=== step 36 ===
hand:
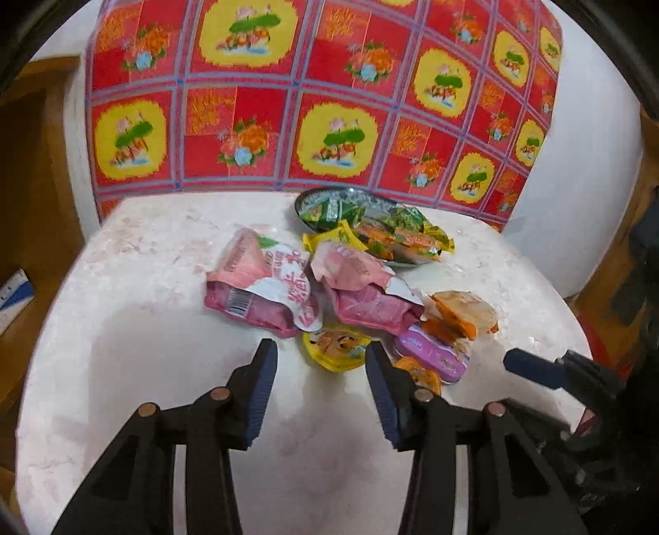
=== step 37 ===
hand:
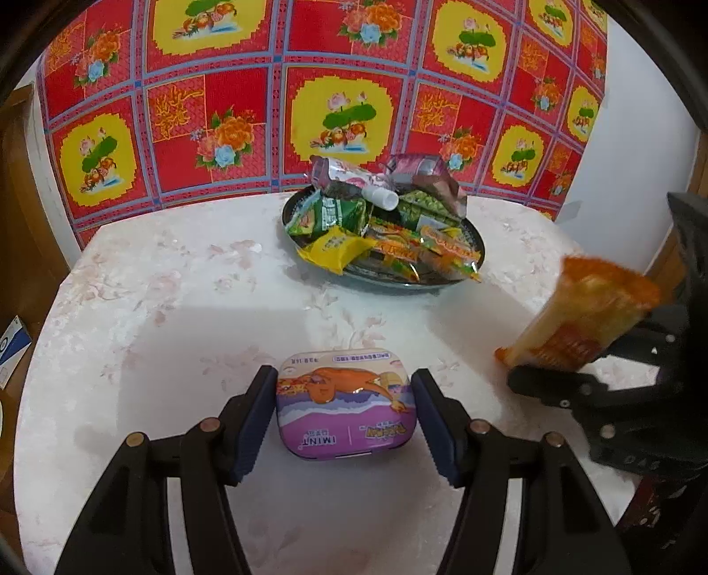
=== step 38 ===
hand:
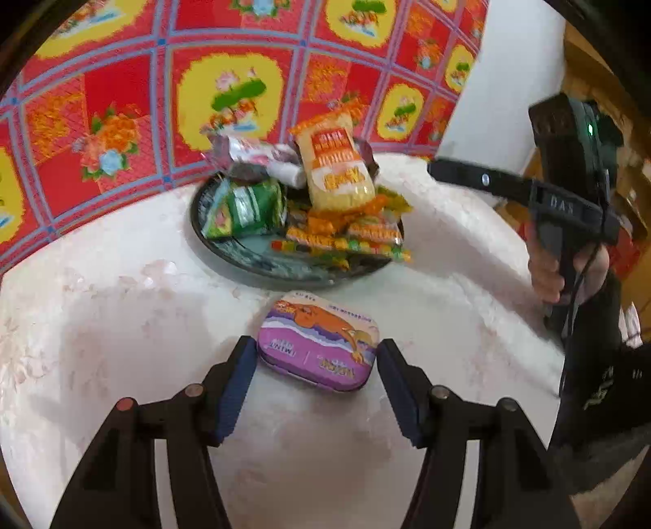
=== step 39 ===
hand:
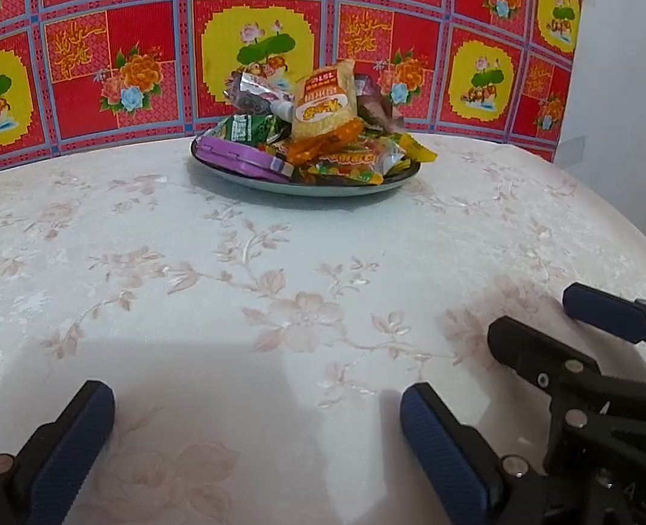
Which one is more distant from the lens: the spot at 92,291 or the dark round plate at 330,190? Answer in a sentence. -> The dark round plate at 330,190 is the more distant one.
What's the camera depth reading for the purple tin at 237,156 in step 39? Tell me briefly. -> Around 199 mm.
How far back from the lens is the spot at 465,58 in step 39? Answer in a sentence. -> The spot at 465,58 in step 39 sits about 387 mm away.
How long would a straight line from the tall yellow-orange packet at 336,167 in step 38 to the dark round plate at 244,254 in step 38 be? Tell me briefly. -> Approximately 80 mm.
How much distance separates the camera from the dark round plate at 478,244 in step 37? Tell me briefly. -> About 210 mm from the camera.
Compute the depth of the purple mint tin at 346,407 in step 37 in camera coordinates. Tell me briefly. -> Around 103 mm.
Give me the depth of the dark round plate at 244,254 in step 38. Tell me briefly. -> Maybe 154 mm.
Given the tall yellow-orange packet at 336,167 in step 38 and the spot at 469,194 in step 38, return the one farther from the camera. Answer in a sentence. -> I'd go with the spot at 469,194 in step 38.
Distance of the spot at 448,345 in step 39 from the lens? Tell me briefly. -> Approximately 145 mm.
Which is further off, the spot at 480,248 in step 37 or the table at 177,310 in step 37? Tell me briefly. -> Probably the spot at 480,248 in step 37.
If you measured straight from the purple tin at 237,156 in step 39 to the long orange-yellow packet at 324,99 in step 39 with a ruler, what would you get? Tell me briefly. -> ~69 mm
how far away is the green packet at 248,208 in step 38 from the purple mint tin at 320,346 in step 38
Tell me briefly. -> About 95 mm.
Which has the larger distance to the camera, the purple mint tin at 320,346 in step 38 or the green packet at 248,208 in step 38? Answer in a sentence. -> The green packet, it's more distant.
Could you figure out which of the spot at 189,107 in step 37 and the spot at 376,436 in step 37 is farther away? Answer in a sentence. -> The spot at 189,107 in step 37 is deeper.
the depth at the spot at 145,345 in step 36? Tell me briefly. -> Roughly 126 mm from the viewpoint.
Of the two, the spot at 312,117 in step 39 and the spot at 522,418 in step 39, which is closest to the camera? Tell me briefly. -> The spot at 522,418 in step 39.
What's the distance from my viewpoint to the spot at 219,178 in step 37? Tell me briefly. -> 258 mm, roughly.
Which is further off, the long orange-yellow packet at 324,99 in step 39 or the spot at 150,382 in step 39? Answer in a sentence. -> I think the long orange-yellow packet at 324,99 in step 39.
